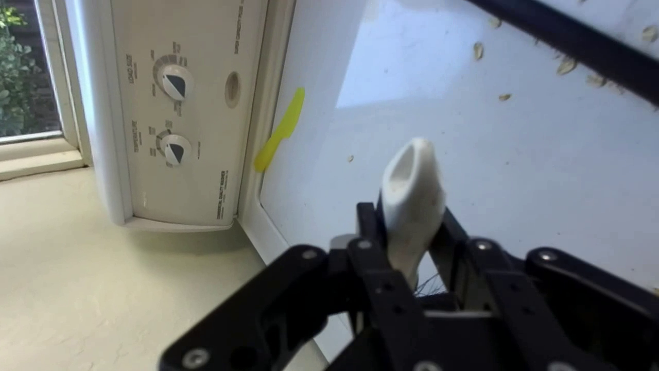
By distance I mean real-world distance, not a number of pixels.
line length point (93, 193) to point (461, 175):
25.9 inches
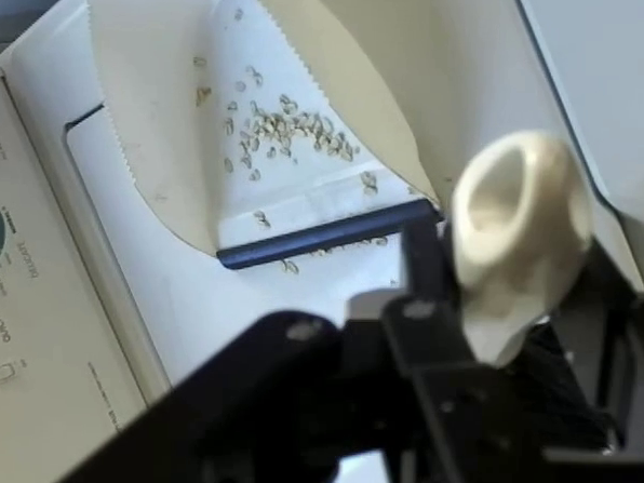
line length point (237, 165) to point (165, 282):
6.2 inches
